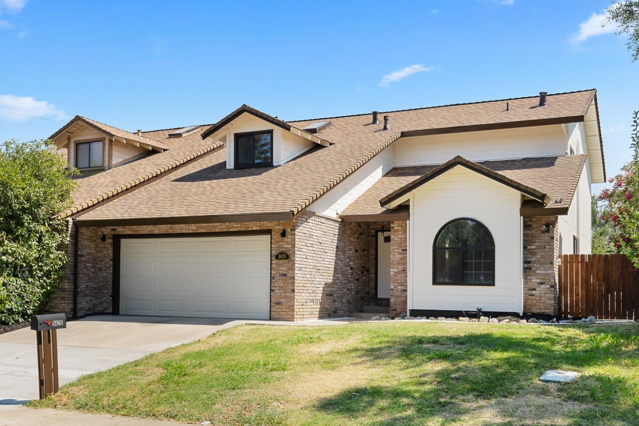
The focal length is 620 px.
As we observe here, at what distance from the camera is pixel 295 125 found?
80.7 feet

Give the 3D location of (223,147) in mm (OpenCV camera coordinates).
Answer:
(-3624, -2489, 23530)

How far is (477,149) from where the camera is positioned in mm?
20523

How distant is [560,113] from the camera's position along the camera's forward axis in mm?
19523

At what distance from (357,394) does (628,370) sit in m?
3.65

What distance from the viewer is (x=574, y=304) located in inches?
624

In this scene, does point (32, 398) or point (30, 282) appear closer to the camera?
point (32, 398)

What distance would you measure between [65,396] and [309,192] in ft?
27.3

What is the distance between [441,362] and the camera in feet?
29.8

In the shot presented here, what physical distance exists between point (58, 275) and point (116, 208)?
96.8 inches

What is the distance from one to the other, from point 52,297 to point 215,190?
529cm

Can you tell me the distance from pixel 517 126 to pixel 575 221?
142 inches

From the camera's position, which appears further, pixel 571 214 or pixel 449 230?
pixel 571 214

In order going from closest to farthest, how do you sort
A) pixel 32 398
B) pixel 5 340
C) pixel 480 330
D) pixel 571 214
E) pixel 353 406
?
pixel 353 406, pixel 32 398, pixel 480 330, pixel 5 340, pixel 571 214

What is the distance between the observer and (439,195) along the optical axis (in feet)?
53.9

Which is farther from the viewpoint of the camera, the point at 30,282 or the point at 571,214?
the point at 571,214

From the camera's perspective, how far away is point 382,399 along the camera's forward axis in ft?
25.6

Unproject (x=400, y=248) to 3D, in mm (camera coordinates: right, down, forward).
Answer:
(2187, 969, 16904)

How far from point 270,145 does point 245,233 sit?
4180 mm

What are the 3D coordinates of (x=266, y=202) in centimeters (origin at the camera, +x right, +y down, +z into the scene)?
(-133, -25, 1566)

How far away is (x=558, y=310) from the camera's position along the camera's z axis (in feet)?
51.7

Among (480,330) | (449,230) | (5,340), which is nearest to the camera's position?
(480,330)

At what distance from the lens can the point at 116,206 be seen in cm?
1780
